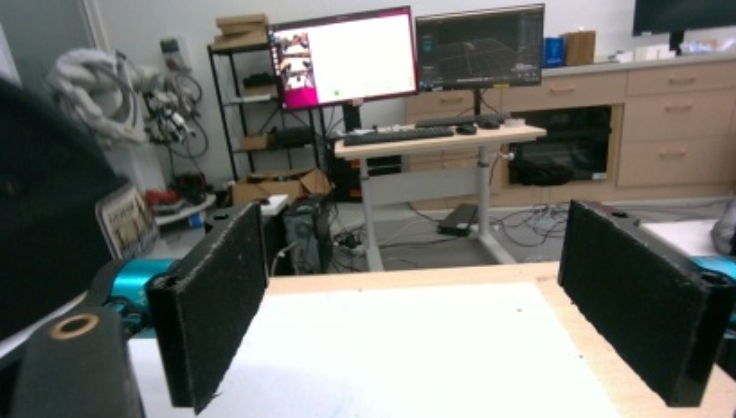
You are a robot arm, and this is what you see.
Query: When you look at this photo, can you tell me which of the two, point (x=44, y=44) or the hat at (x=36, y=200), is positioned farther away from the camera that took it?
Result: point (x=44, y=44)
Query: When you look at this photo, can you tell me which of the two, point (x=718, y=62) or point (x=22, y=26), is positioned farther away from the camera that took it?
Result: point (x=22, y=26)
Query: When you look at this photo, can you tell me which of the two, point (x=510, y=249) or point (x=29, y=42), is positioned farther away from the camera that took it?
Result: point (x=29, y=42)
Query: When you look at this photo, can you tell me which of the two, point (x=724, y=105) or point (x=279, y=33), is positioned farther away from the camera that took it?
Result: point (x=724, y=105)
